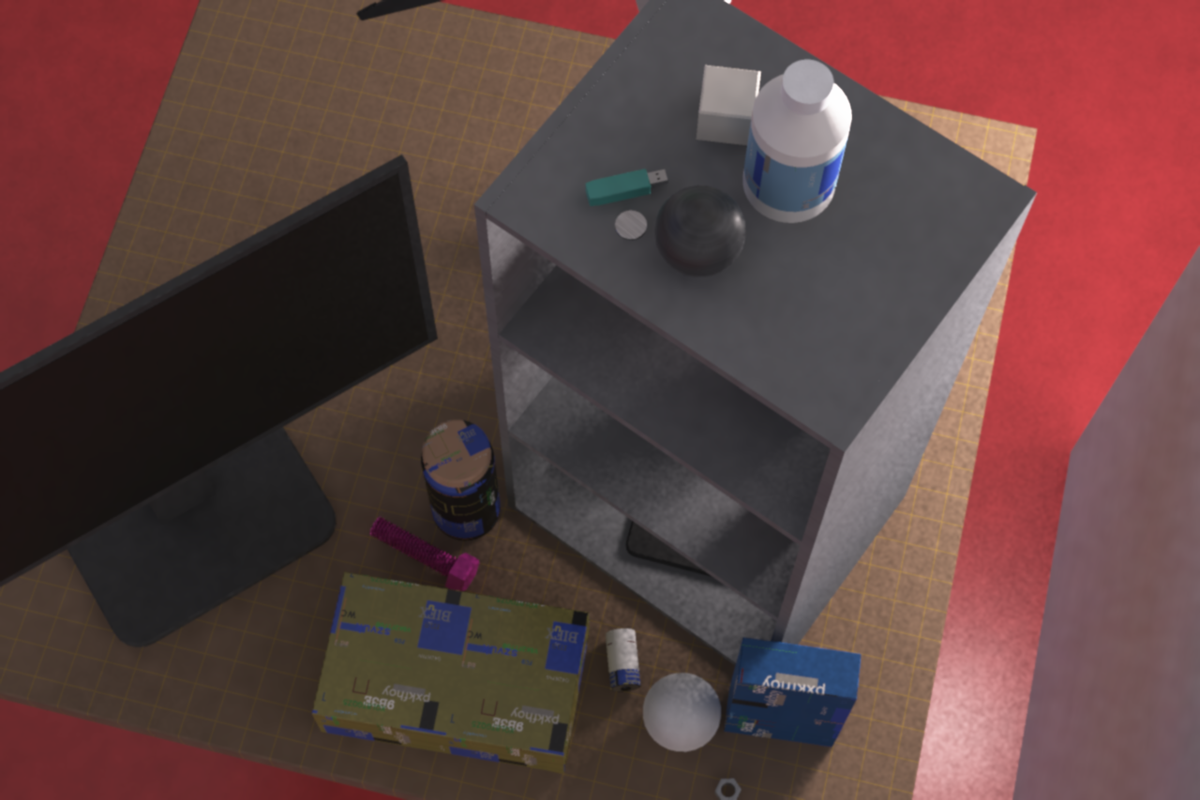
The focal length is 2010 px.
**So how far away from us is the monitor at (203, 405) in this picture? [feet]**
around 5.3 ft

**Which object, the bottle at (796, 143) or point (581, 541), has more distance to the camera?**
point (581, 541)

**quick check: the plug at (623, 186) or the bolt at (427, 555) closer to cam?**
the plug

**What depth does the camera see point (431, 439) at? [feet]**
around 5.5 ft

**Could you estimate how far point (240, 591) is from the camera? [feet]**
around 5.8 ft

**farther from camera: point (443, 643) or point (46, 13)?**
point (46, 13)

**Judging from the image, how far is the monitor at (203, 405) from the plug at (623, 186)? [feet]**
around 1.7 ft

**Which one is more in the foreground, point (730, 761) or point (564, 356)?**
point (564, 356)

